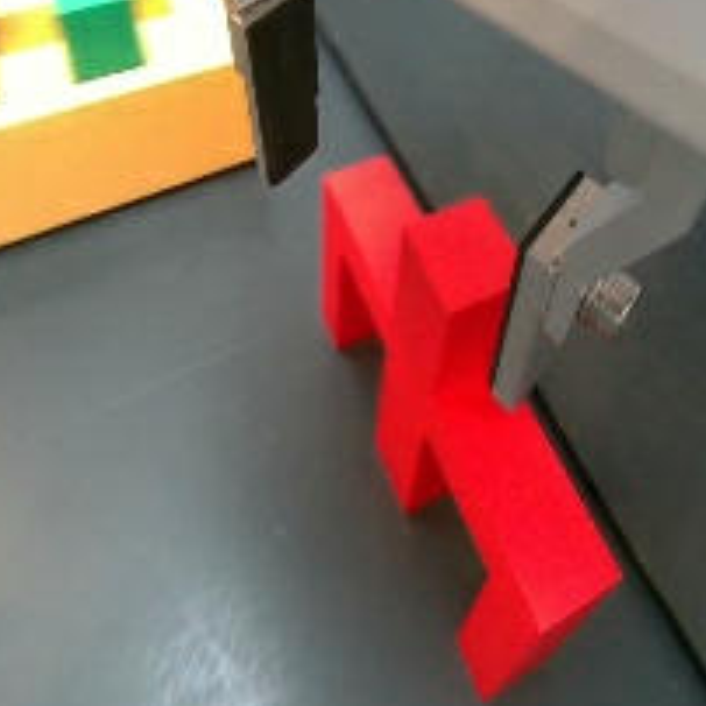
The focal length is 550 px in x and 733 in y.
[request] Is point (x=117, y=82) nearer to the point the photo was taken from than point (x=386, y=337)?
[reply] no
[request] Pick the nearer of point (x=679, y=438) and point (x=498, y=606).
[reply] point (x=498, y=606)
[request] Give me the depth of point (x=445, y=578). No need to be exact.
[reply] 22 cm
[request] Let me know the depth of point (x=138, y=522). No need to be exact.
[reply] 23 cm
[request] How far does the camera sit from point (x=117, y=211)? No need to be exact.
[reply] 31 cm
[request] How far is point (x=498, y=606) from point (x=117, y=211)? No need to be exact.
[reply] 26 cm
